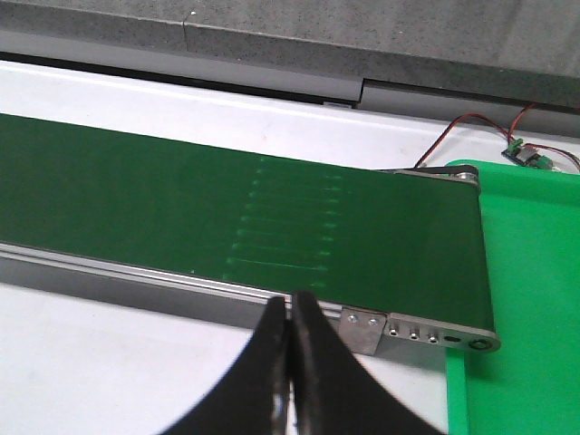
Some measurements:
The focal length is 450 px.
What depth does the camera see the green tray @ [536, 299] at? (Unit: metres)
0.413
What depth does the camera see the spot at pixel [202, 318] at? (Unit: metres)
0.390
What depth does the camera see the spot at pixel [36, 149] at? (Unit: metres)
0.425
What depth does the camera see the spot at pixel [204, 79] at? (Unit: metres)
0.613
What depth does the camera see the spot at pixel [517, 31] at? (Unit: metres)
0.560
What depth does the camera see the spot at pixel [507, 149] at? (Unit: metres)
0.547
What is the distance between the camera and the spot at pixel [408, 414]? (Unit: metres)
0.064
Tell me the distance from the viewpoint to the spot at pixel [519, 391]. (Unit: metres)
0.357
